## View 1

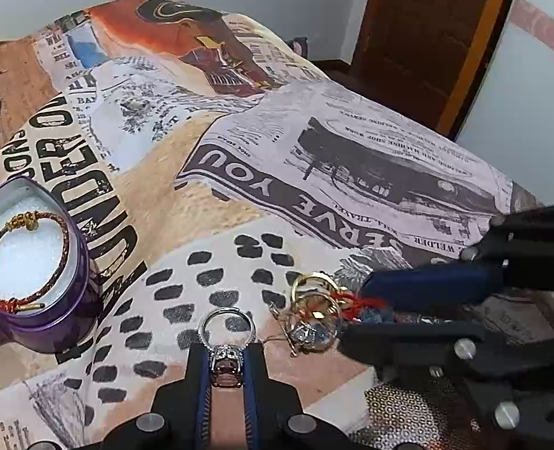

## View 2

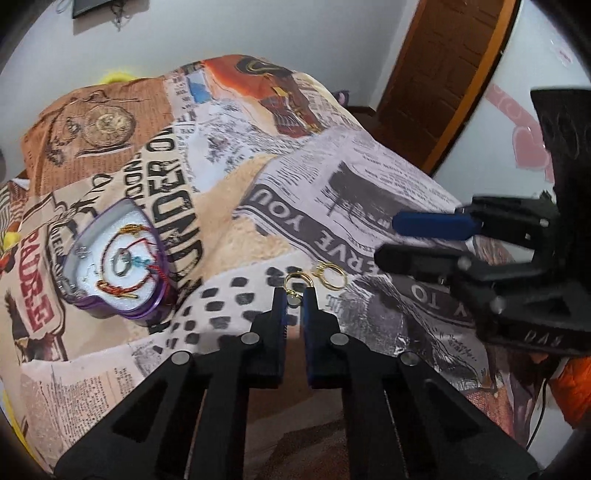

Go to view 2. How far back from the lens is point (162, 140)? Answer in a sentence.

Point (162, 140) has a depth from the camera of 240 mm.

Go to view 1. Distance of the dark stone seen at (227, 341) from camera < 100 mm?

No

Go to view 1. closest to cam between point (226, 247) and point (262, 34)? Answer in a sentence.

Measured from the camera, the closer of point (226, 247) and point (262, 34) is point (226, 247).

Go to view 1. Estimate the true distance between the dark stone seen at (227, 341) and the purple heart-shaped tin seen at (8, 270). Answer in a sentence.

The vector from the dark stone seen at (227, 341) to the purple heart-shaped tin seen at (8, 270) has a length of 119 mm.

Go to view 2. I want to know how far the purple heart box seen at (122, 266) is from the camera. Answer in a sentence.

The purple heart box seen at (122, 266) has a depth from the camera of 132 mm.

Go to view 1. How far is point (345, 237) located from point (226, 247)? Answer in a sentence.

The distance of point (345, 237) from point (226, 247) is about 64 mm.

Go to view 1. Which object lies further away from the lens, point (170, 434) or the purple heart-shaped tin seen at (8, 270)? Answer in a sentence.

Depth comparison of point (170, 434) and the purple heart-shaped tin seen at (8, 270): the farther is the purple heart-shaped tin seen at (8, 270).

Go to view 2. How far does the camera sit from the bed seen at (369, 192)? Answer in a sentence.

The distance between the camera and the bed seen at (369, 192) comes out to 233 mm.

